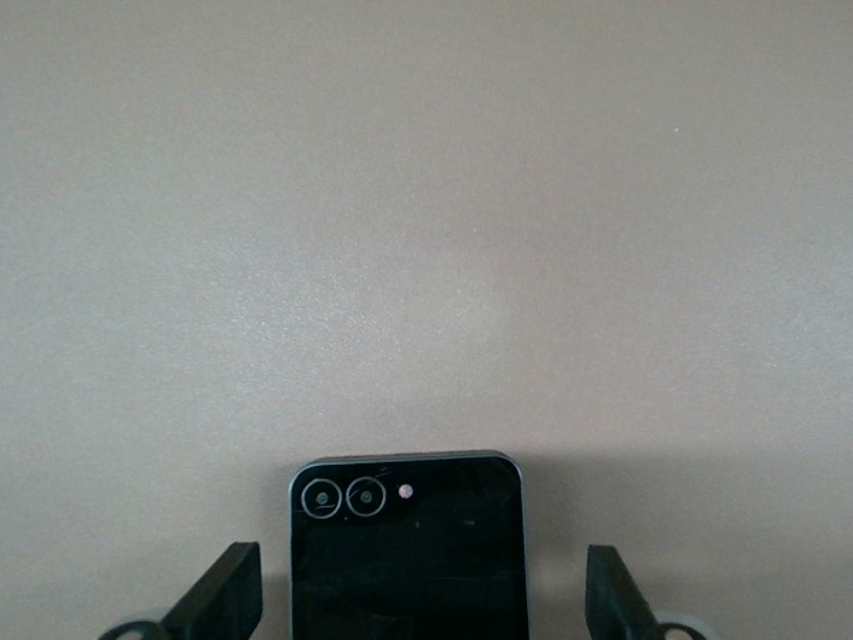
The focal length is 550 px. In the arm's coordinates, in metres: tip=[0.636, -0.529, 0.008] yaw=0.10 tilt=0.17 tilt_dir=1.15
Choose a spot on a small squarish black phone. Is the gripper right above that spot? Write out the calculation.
Small squarish black phone: pixel (412, 569)
Going straight down, the gripper lands at: (425, 557)
Offset right in the picture ≈ -0.004 m
Offset up in the picture ≈ -0.002 m
Picture right, in the arm's axes = (cos(yaw), sin(yaw)) = (cos(0.10), sin(0.10)) = (0.995, 0.100)
Picture up, in the arm's axes = (-sin(yaw), cos(yaw)) = (-0.100, 0.995)
Move = offset right × picture right + offset up × picture up = -0.004 × (0.995, 0.100) + (-0.002) × (-0.100, 0.995) = (-0.004, -0.002) m
Target = tip + move = (0.636, -0.529) + (-0.004, -0.002) = (0.632, -0.531) m
Length of the move = √((-0.004)² + (-0.002)²) = 0.004 m
Lined up (within 0.02 m)? 0.004 < 0.02, so yes
